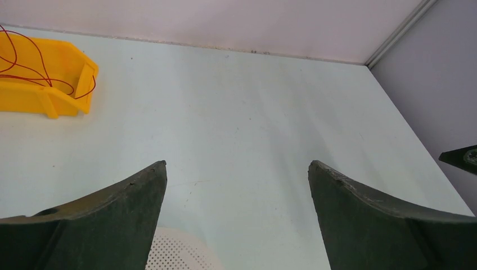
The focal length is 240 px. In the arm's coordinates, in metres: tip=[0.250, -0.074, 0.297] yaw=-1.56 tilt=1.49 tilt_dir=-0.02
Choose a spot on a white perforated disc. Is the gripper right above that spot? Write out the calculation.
White perforated disc: at (179, 252)
Going straight down, the gripper lands at: (188, 242)
Gap right in the picture ≈ -0.010 m
Gap up in the picture ≈ -0.013 m
Picture right, in the arm's axes = (cos(yaw), sin(yaw)) = (cos(-1.56), sin(-1.56)) = (0.011, -1.000)
Picture up, in the arm's axes = (-sin(yaw), cos(yaw)) = (1.000, 0.011)
Move = gap right * picture right + gap up * picture up = -0.010 * (0.011, -1.000) + (-0.013) * (1.000, 0.011) = (-0.013, 0.010) m
Target = tip + move = (0.250, -0.074) + (-0.013, 0.010) = (0.237, -0.064) m
Length of the move = sqrt((-0.013)^2 + 0.010^2) = 0.016 m
Lined up (within 0.02 m)? 0.016 < 0.02, so yes
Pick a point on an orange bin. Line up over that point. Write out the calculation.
Orange bin: at (27, 97)
Going straight down, the gripper lands at: (188, 242)
Gap right in the picture ≈ -0.275 m
Gap up in the picture ≈ 0.197 m
Picture right, in the arm's axes = (cos(yaw), sin(yaw)) = (cos(-1.56), sin(-1.56)) = (0.011, -1.000)
Picture up, in the arm's axes = (-sin(yaw), cos(yaw)) = (1.000, 0.011)
Move = gap right * picture right + gap up * picture up = -0.275 * (0.011, -1.000) + 0.197 * (1.000, 0.011) = (0.194, 0.277) m
Target = tip + move = (0.250, -0.074) + (0.194, 0.277) = (0.444, 0.203) m
Length of the move = sqrt(0.194^2 + 0.277^2) = 0.338 m
Already lined up (within 0.02 m)? 0.338 >= 0.02, so no
